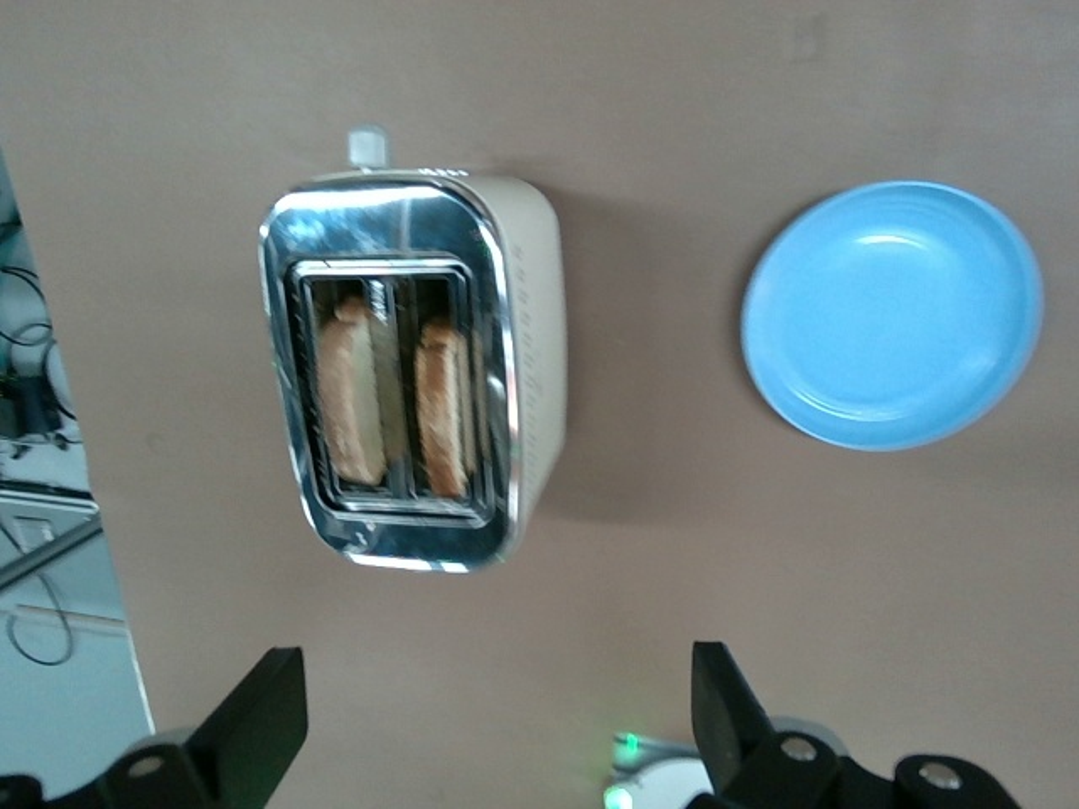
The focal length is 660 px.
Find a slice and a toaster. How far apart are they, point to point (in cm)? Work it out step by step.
Slice: pixel (349, 425), depth ≈ 35.8 cm
Toaster: pixel (413, 295), depth ≈ 38.2 cm
Gap across the image ≈ 8.1 cm
Depth gap = 38.2 - 35.8 = 2.4 cm
Total distance = √(gap across the image² + depth gap²) = √(8.1² + 2.4²) = 8.4 cm
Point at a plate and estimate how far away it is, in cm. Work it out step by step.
Location: (894, 310)
Edges: (744, 315), (1041, 315)
Size in the image = 1041 - 744 = 297 px
True size ≈ 20.3 cm
Distance = focal length · true size / size in the image = 660 · 20.3 / 297 = 45.1 cm
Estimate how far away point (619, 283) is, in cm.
52.5
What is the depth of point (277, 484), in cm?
65.4
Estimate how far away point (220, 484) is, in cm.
66.8
